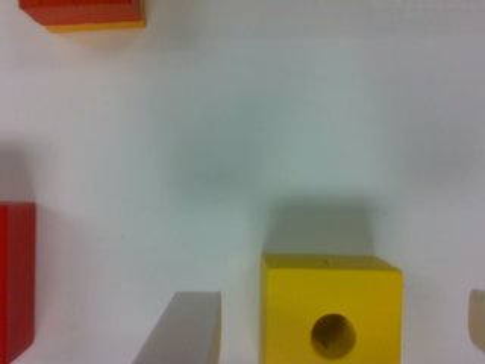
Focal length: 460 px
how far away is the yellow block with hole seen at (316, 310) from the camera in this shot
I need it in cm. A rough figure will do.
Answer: ~16 cm
